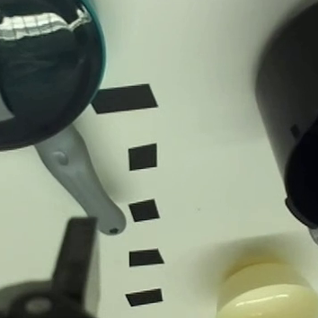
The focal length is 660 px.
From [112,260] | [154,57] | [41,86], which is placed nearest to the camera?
[41,86]

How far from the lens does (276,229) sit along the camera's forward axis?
48.6 centimetres

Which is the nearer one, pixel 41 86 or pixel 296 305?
pixel 41 86

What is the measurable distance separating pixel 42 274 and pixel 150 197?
0.108 metres

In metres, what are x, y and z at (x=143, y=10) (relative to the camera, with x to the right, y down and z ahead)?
(-0.008, -0.078, 0.347)

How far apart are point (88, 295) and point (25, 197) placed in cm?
31.1

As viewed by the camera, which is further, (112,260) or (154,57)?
(112,260)

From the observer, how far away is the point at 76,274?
0.422 ft

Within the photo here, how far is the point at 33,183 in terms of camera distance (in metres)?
0.425

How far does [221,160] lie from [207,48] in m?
0.091

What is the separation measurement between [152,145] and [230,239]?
0.114 meters

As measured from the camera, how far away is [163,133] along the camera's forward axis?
412 millimetres

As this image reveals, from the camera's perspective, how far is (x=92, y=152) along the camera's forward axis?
0.413 metres

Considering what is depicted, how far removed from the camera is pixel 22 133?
0.352m

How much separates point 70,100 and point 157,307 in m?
0.244

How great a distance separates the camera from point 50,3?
0.302 metres

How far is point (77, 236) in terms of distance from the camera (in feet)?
0.471

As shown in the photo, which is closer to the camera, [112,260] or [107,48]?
[107,48]

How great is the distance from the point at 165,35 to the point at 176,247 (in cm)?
18.3

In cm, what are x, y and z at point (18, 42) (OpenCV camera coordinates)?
(-6.7, -5.5, 31.2)

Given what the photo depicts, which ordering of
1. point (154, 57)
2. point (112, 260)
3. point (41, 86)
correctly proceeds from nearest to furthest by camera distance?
point (41, 86) → point (154, 57) → point (112, 260)

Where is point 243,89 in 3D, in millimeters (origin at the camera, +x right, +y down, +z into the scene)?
(51, -42, 395)

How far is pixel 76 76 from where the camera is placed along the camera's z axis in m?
0.332
